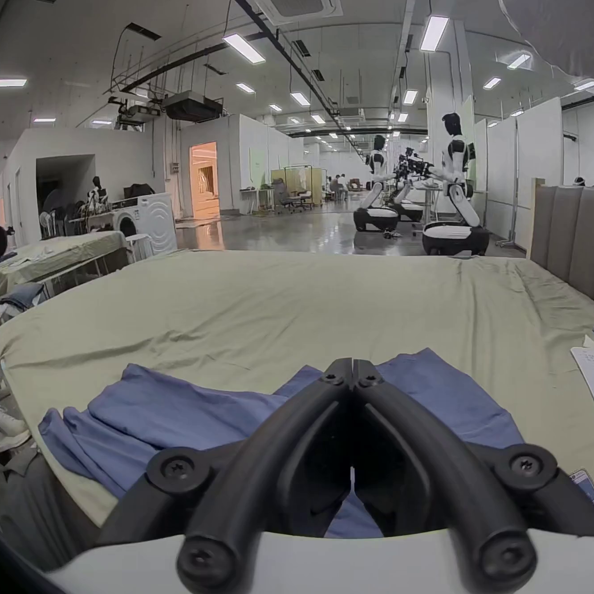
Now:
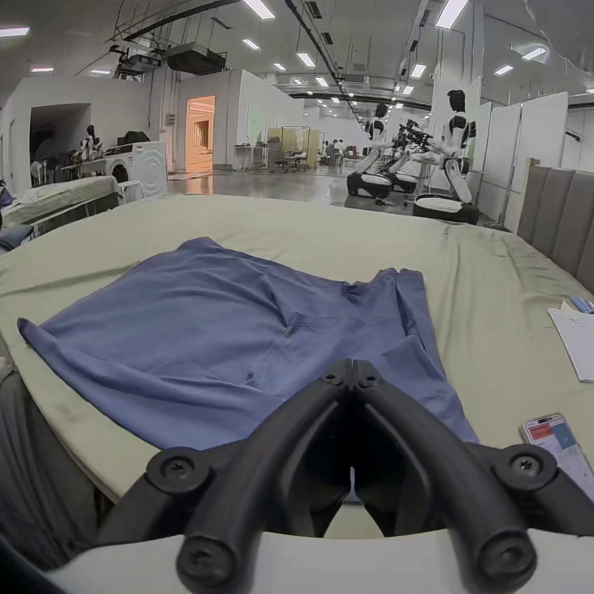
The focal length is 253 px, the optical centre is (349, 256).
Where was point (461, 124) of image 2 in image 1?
[460, 147]
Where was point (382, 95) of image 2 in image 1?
[378, 125]
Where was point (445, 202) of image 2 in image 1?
[454, 229]
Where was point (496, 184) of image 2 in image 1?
[502, 201]
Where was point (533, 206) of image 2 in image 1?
[544, 228]
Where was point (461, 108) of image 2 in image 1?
[457, 131]
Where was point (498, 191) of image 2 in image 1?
[505, 208]
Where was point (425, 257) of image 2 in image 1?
[440, 307]
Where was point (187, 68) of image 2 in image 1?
[186, 116]
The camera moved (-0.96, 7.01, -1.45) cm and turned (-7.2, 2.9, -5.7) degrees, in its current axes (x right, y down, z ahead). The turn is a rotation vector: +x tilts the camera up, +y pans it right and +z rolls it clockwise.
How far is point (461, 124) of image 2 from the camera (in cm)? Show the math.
Same point in image 1: (460, 147)
Lens distortion: too large to triangulate
Estimated depth ≈ 210.3 cm
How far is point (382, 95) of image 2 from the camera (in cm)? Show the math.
Same point in image 1: (378, 125)
Lens distortion: too large to triangulate
Estimated depth ≈ 748.5 cm
